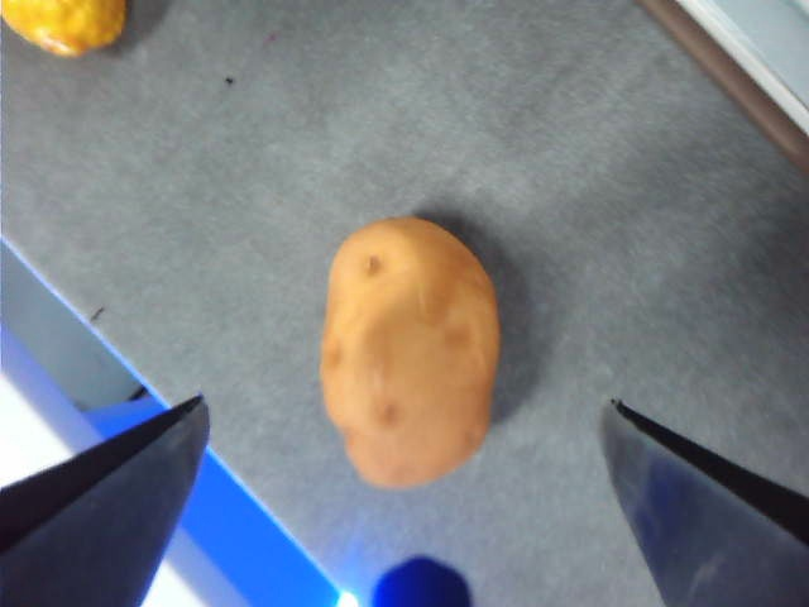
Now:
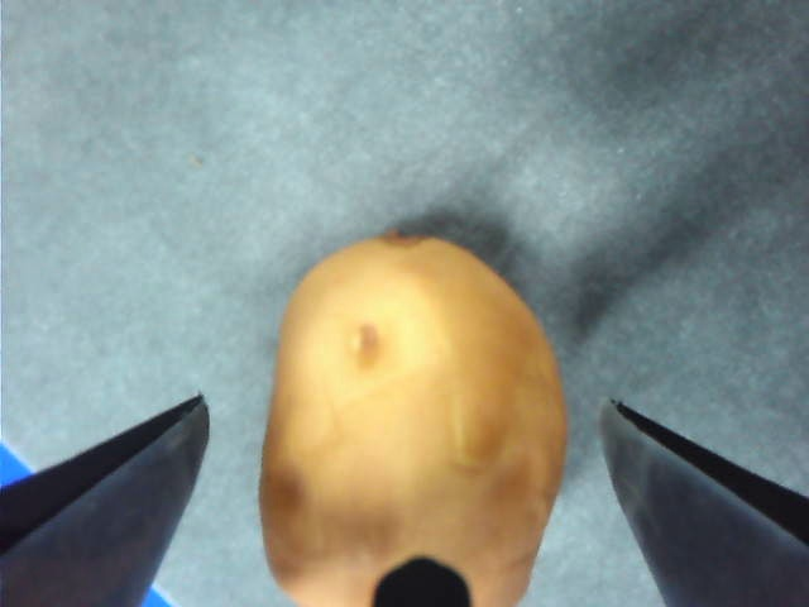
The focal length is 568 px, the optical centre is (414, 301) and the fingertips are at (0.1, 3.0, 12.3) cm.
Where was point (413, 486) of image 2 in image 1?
[399, 333]
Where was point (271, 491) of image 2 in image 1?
[327, 359]
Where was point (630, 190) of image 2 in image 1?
[534, 185]
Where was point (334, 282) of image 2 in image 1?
[355, 241]
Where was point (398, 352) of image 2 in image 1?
[389, 267]
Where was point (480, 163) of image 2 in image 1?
[441, 182]
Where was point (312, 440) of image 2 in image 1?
[346, 320]
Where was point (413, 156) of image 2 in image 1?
[401, 182]
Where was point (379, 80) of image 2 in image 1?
[377, 142]
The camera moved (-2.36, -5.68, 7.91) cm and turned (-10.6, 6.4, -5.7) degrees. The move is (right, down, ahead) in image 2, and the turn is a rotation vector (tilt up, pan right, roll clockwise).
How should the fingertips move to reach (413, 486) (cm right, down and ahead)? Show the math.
In image 1: (399, 333)
Lens distortion: small
With the camera's turn undone = (399, 333) rotated by (10.6, -6.4, 5.7) degrees = (337, 222)
Disparity in y = 222 - 486 = -264 px
Pixels from centre = 222 - 301 = -79 px
Depth = (focal length * move down - pixels from centre * move ahead) / disparity = (568 * (-5.68) - (-79) * 7.91) / (-264) = (-3226.24 - (-624.89)) / (-264) = -2601.35 / (-264) = 9.9 cm
Right of the camera = (x - centre x) * depth / focal length = (413 - 414) * 9.9 / 568 = 0.0 cm
Down from the camera = (y - centre y) * depth / focal length = (486 - 301) * 9.9 / 568 = 3.2 cm
Offset = (right, down, depth) - fingertips = (0.0, 3.2, 9.9) - (0.1, 3.0, 12.3) = (-0.1, 0.2, -2.4) cm
Between the fingers? yes
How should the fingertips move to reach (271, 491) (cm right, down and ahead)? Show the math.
In image 1: (327, 359)
Lens distortion: small
With the camera's turn undone = (327, 359) rotated by (10.6, -6.4, 5.7) degrees = (260, 241)
Disparity in y = 241 - 491 = -250 px
Pixels from centre = 241 - 301 = -60 px
Depth = (focal length * move down - pixels from centre * move ahead) / disparity = (568 * (-5.68) - (-60) * 7.91) / (-250) = (-3226.24 - (-474.6)) / (-250) = -2751.64 / (-250) = 11.0 cm
Right of the camera = (x - centre x) * depth / focal length = (271 - 414) * 11.0 / 568 = -2.8 cm
Down from the camera = (y - centre y) * depth / focal length = (491 - 301) * 11.0 / 568 = 3.7 cm
Offset = (right, down, depth) - fingertips = (-2.8, 3.7, 11.0) - (0.1, 3.0, 12.3) = (-2.9, 0.7, -1.3) cm
Between the fingers? maybe
